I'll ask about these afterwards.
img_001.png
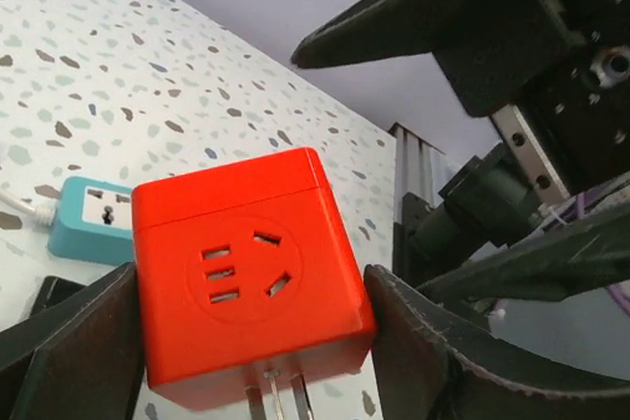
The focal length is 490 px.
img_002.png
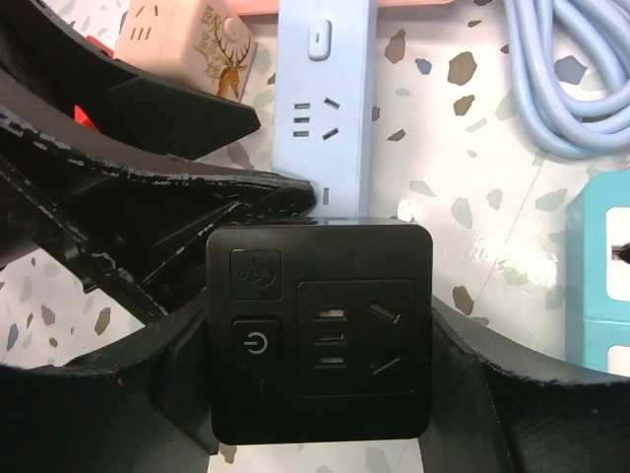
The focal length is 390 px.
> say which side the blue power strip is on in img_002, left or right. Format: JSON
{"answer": "right"}
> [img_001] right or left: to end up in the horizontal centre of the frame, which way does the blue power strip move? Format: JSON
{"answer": "right"}
